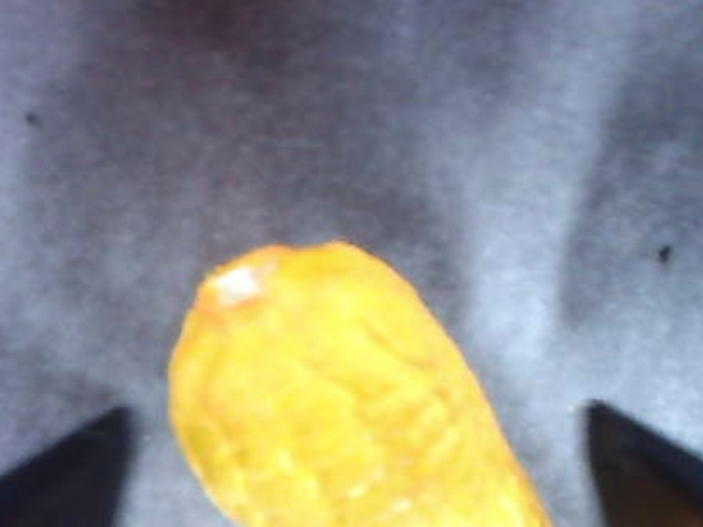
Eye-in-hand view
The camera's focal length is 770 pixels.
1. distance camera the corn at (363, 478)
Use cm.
10 cm
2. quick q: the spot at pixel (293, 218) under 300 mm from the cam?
yes
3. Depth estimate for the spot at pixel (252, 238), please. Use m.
0.14 m
